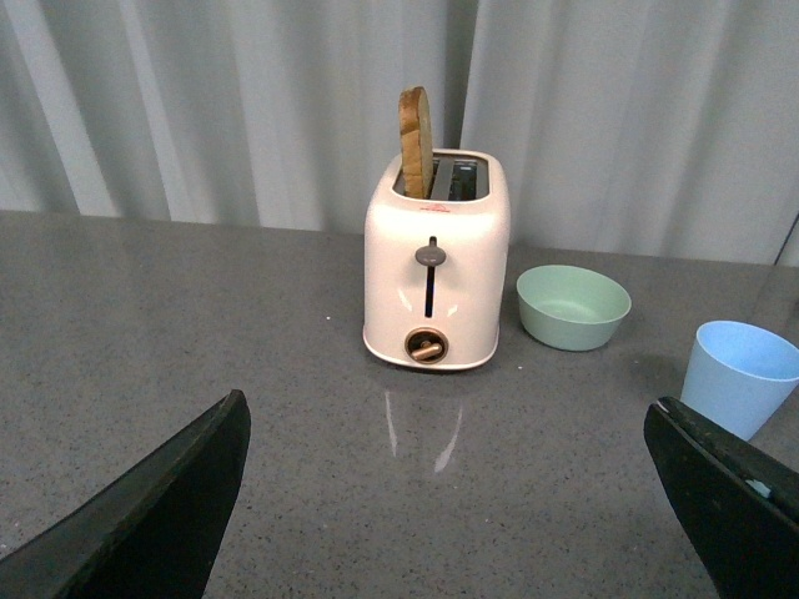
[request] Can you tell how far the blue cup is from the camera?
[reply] 0.373 meters
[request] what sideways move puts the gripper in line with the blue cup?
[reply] Right by 0.251 meters
